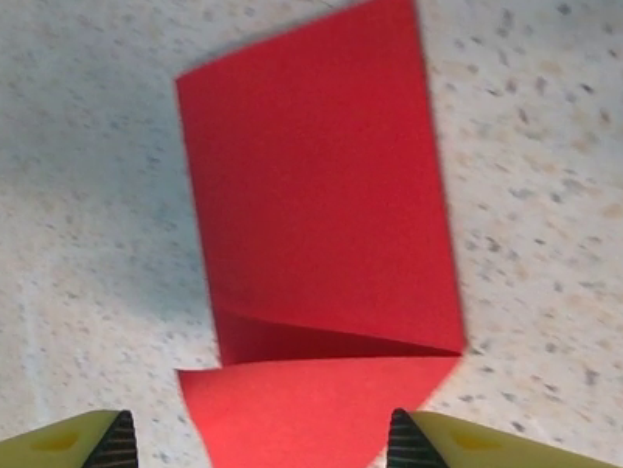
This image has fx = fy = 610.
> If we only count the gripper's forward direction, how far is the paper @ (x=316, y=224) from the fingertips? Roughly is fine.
about 0.10 m
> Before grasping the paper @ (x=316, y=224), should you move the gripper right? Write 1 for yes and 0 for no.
1
